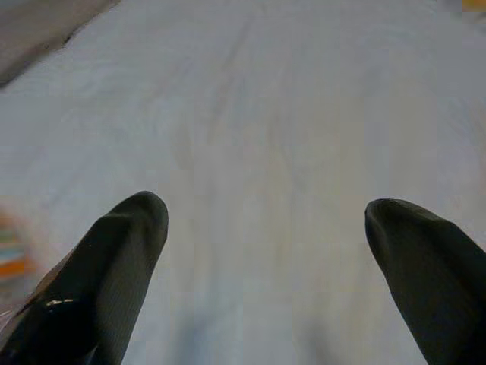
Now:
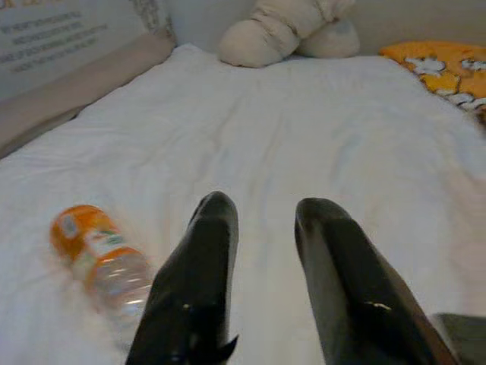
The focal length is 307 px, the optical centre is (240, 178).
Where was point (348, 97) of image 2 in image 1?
[364, 19]
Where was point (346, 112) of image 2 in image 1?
[363, 36]
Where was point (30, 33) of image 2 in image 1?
out of view
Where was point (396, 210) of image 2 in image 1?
[421, 148]
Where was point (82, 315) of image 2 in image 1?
hidden
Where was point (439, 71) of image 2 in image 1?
out of view
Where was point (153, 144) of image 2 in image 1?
[151, 76]
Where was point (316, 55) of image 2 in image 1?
out of view
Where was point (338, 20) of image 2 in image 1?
out of view
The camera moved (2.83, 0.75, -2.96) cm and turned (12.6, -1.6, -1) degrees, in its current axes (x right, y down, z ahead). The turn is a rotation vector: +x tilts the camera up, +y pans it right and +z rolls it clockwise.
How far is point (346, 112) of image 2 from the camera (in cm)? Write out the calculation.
In image 1: (363, 36)
Lens distortion: small
Without the rotation = (363, 36) rotated by (-12.6, 1.6, 1) degrees = (366, 112)
Parallax in x = 366 - 346 = 20 px
Pixels from centre = 366 - 240 = 126 px
Depth = (focal length * move right - pixels from centre * move ahead) / parallax = (307 * 2.83 - 126 * (-2.96)) / 20 = (868.81 - (-372.96)) / 20 = 1241.77 / 20 = 62.1 cm
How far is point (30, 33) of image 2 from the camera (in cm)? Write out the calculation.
In image 1: out of view, so can't triangulate
Depth by eye ~ 56.6 cm
